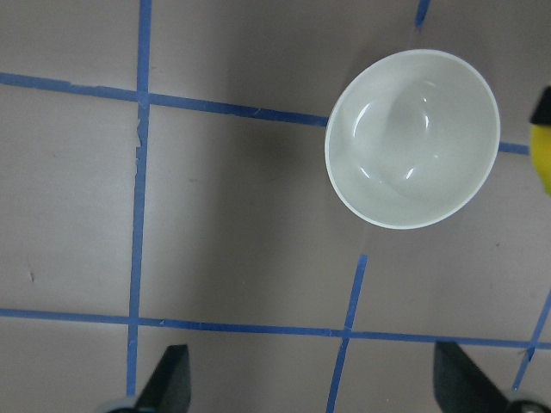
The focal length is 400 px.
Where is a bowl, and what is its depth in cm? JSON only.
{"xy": [411, 133], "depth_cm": 39.8}
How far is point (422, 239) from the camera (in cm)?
43.9
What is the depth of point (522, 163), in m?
0.424
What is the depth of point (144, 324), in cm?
43.4
